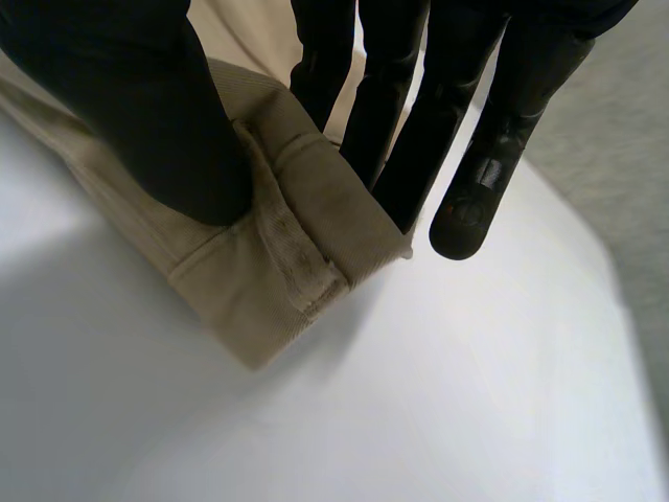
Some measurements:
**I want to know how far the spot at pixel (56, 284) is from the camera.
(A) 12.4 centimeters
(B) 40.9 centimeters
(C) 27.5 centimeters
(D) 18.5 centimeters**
(A)

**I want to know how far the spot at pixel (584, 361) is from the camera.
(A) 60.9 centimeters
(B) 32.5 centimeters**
(B)

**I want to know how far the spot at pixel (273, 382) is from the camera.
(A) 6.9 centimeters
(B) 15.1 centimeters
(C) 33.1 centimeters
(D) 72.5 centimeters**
(B)

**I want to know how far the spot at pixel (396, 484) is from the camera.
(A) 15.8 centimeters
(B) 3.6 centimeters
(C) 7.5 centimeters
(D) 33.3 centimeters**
(A)

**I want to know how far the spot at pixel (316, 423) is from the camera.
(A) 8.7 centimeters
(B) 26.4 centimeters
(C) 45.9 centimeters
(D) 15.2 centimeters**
(D)

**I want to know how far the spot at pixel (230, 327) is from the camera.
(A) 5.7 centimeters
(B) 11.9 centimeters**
(B)

